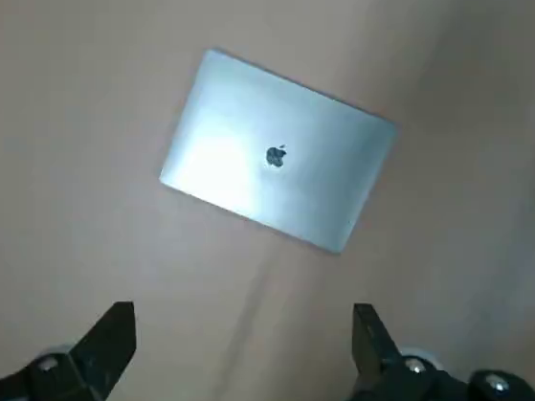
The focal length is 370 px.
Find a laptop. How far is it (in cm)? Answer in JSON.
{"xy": [274, 151], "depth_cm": 56.0}
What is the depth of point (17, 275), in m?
0.603
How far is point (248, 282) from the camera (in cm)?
59.3
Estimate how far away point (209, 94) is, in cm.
55.0
